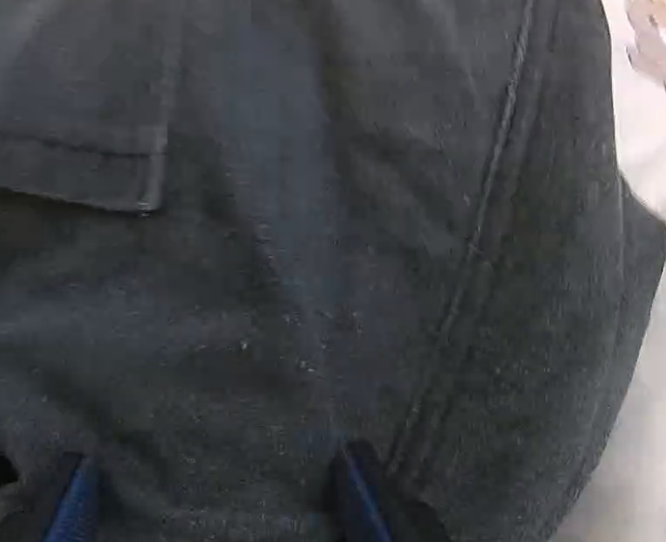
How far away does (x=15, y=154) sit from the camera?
0.115m

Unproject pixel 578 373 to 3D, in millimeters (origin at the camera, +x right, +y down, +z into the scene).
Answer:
(59, 22, 117)

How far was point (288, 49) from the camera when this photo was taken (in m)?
0.130

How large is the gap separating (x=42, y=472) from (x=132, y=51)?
0.105m

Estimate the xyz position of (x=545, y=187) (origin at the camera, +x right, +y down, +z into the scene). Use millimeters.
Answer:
(52, -21, 123)

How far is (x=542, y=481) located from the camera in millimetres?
113

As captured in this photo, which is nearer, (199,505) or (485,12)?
(199,505)

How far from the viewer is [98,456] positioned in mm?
106

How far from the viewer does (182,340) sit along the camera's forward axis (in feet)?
0.369

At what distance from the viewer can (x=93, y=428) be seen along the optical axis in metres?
0.108

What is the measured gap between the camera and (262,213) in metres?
0.119

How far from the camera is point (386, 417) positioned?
4.61 inches

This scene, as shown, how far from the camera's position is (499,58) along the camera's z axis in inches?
5.03

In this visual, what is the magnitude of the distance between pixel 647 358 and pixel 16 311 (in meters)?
0.188

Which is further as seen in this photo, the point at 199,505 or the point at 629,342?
the point at 629,342

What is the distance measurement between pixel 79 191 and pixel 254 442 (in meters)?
0.071

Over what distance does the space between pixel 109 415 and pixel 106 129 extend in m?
0.068

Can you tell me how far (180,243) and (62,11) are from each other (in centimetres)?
7.6

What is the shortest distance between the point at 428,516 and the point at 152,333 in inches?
2.74

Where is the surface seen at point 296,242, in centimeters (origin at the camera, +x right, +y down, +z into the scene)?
(-0.8, -0.6, 11.9)
